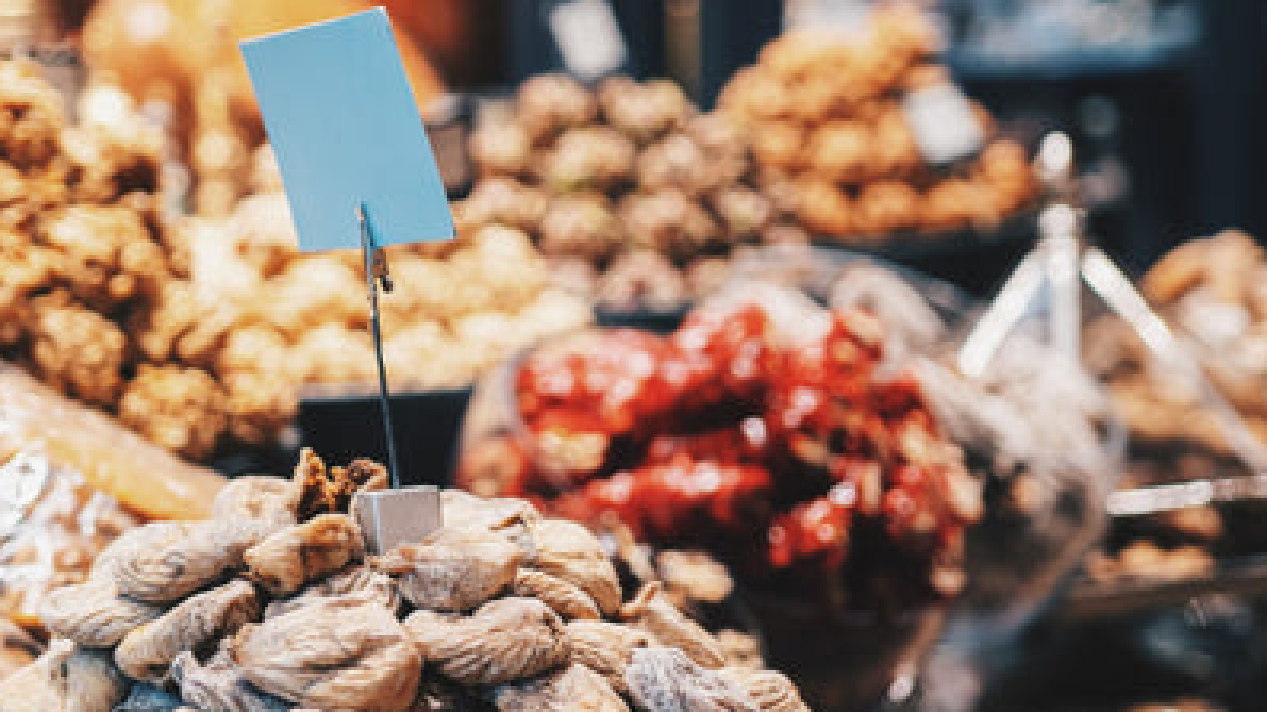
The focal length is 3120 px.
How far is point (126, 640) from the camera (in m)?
0.887
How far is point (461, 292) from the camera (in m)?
1.460
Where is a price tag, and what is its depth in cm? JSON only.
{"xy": [355, 180], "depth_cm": 93.3}
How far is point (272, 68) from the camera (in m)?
0.932
